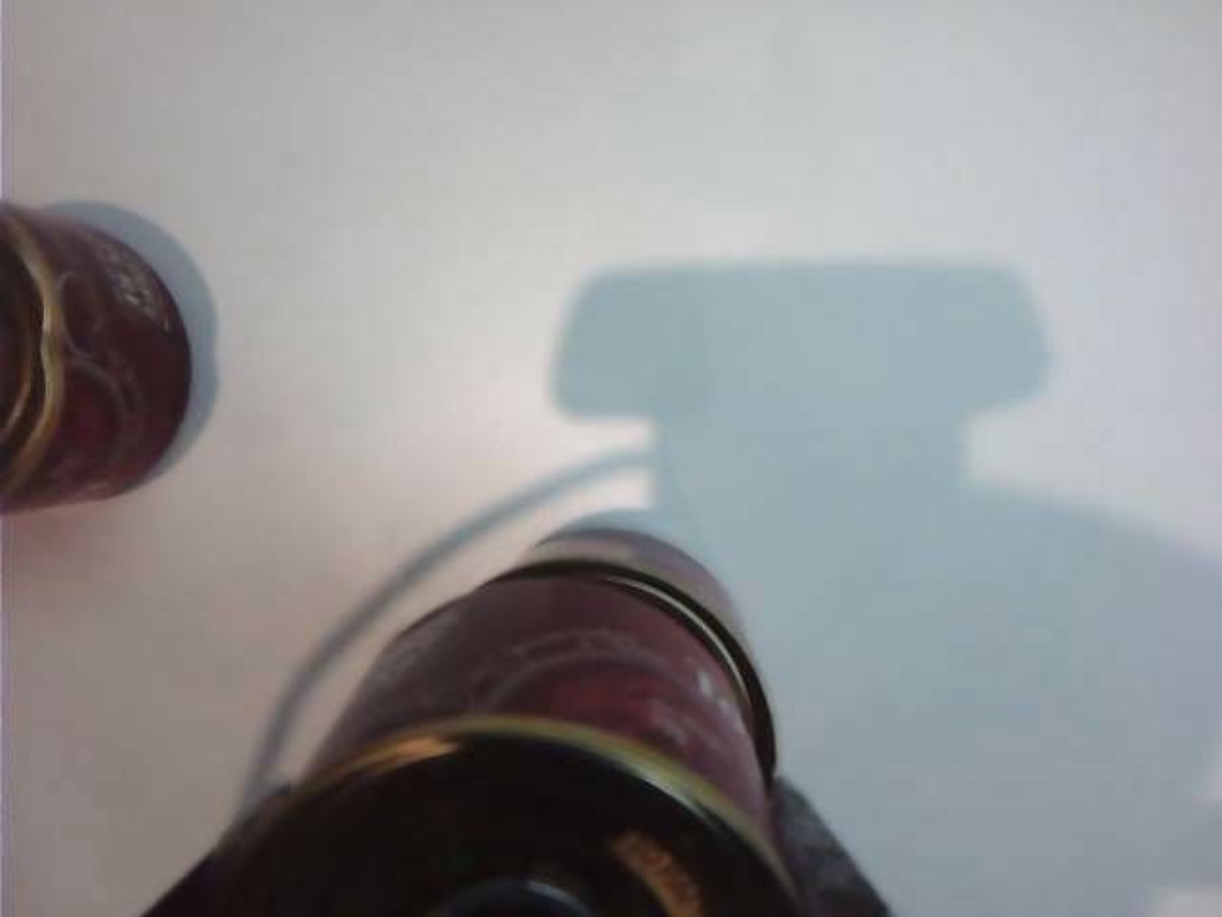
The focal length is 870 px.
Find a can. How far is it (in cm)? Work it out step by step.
Location: (96, 358)
Edges: (95, 230), (95, 497)
Span in pixels = 497 − 230 = 267 px
True span ≈ 4.5 cm
Distance = focal length × true span / span in pixels = 870 × 4.5 / 267 = 14.7 cm
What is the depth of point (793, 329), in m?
0.15
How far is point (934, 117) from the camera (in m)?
0.15
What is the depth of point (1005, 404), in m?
0.15
